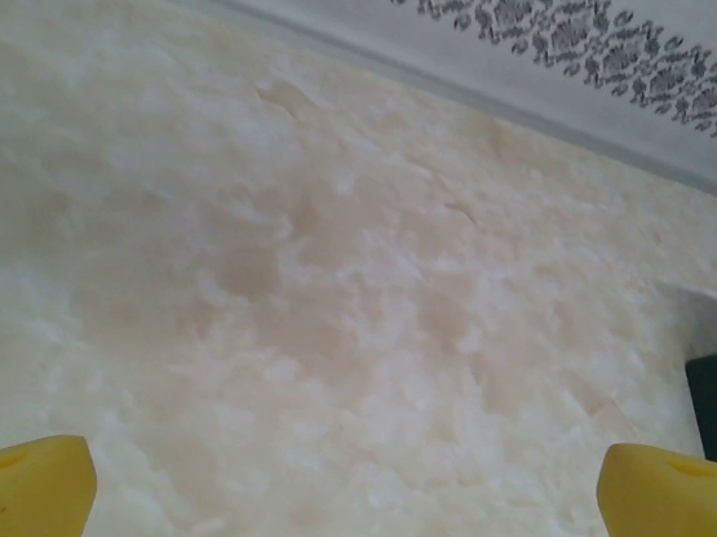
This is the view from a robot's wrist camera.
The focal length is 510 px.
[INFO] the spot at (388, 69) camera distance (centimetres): 43.2
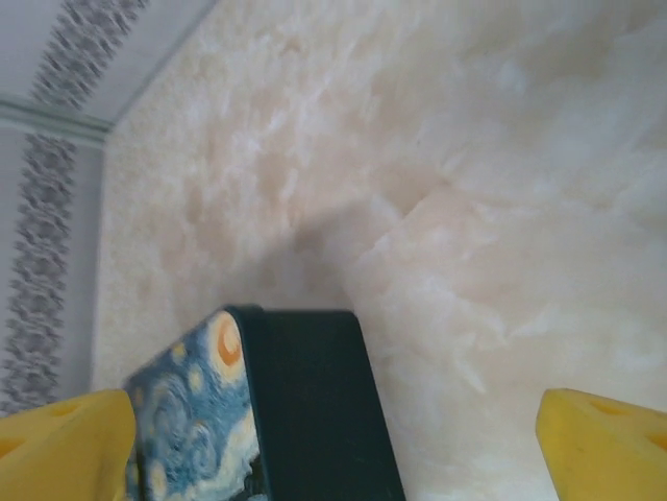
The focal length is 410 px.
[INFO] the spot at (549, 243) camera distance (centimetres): 16.0
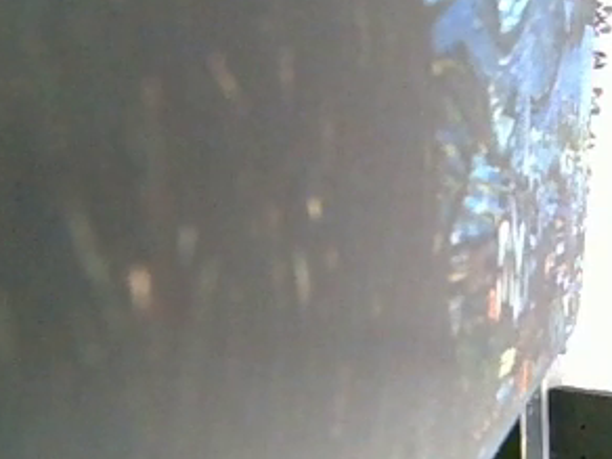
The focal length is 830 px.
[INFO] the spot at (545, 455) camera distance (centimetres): 20.6
